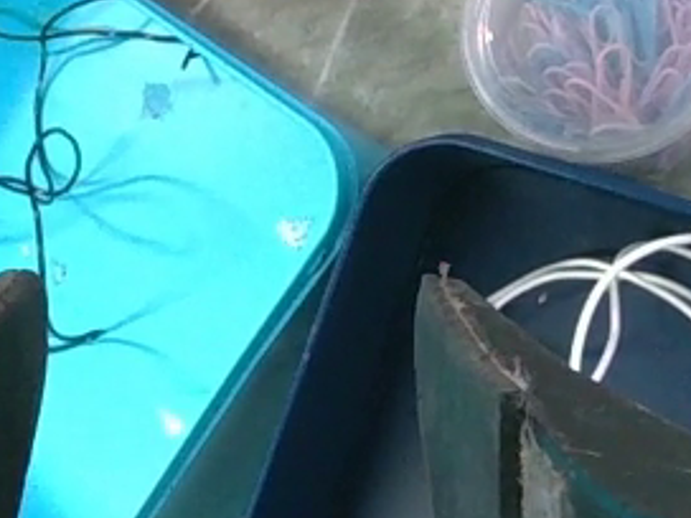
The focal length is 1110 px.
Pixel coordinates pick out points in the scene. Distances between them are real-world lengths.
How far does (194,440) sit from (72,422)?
3.66 inches

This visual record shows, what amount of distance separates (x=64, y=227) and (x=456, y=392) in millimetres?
256

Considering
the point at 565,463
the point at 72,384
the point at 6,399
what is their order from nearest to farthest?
1. the point at 565,463
2. the point at 6,399
3. the point at 72,384

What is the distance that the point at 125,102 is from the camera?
34.3 centimetres

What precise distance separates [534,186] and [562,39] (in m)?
0.053

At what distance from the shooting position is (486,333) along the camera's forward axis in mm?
117

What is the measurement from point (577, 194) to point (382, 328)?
0.061m

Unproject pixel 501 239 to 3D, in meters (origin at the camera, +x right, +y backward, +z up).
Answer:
(0.040, -0.294, 0.006)

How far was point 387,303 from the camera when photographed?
0.961ft

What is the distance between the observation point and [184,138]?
0.334 metres

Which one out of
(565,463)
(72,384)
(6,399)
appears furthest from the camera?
(72,384)

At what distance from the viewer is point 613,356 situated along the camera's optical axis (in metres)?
0.283

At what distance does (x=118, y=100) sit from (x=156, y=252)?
51 millimetres

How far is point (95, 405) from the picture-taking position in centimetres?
33.9

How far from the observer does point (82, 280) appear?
1.130ft

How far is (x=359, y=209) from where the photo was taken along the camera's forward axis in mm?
249

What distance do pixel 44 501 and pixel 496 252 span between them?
0.528 feet

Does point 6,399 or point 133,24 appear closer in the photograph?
point 6,399

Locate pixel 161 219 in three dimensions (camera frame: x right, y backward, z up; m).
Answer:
(-0.057, -0.335, 0.012)

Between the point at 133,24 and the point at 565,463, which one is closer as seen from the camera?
the point at 565,463

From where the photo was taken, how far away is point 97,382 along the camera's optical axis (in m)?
0.339

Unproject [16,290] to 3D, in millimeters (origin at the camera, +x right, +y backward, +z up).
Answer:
(-40, -133, -4)

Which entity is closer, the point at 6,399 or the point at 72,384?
the point at 6,399
